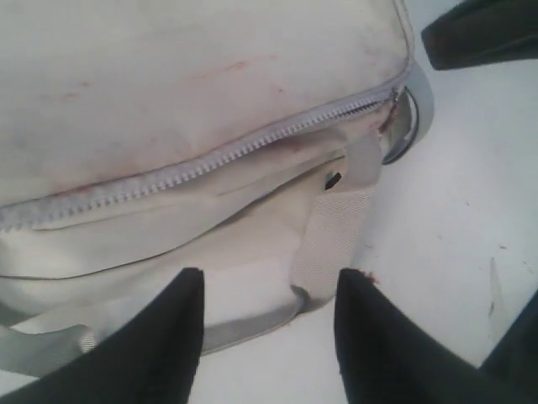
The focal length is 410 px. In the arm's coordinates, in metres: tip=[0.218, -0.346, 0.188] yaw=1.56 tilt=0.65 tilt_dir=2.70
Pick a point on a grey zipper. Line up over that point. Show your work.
Grey zipper: at (29, 214)
Going straight down, the gripper lands at: (191, 283)
Offset right in the picture ≈ -0.080 m
Offset up in the picture ≈ 0.029 m
Picture right, in the arm's axes = (cos(yaw), sin(yaw)) = (cos(1.56), sin(1.56)) = (0.011, 1.000)
Picture up, in the arm's axes = (-sin(yaw), cos(yaw)) = (-1.000, 0.011)
Move = offset right × picture right + offset up × picture up = -0.080 × (0.011, 1.000) + 0.029 × (-1.000, 0.011) = (-0.030, -0.080) m
Goal = tip + move = (0.218, -0.346) + (-0.030, -0.080) = (0.188, -0.426) m
Length of the move = √((-0.030)² + (-0.080)²) = 0.085 m
Lined up already (within 0.02 m)? 0.085 ≥ 0.02, so no
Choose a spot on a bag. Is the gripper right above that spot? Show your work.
Bag: at (178, 135)
Going straight down, the gripper lands at: (191, 283)
Offset right in the picture ≈ -0.023 m
Offset up in the picture ≈ 0.070 m
Picture right, in the arm's axes = (cos(yaw), sin(yaw)) = (cos(1.56), sin(1.56)) = (0.011, 1.000)
Picture up, in the arm's axes = (-sin(yaw), cos(yaw)) = (-1.000, 0.011)
Move = offset right × picture right + offset up × picture up = -0.023 × (0.011, 1.000) + 0.070 × (-1.000, 0.011) = (-0.070, -0.022) m
Goal = tip + move = (0.218, -0.346) + (-0.070, -0.022) = (0.148, -0.368) m
Length of the move = √((-0.070)² + (-0.022)²) = 0.073 m
Lined up (within 0.02 m)? 0.073 ≥ 0.02, so no
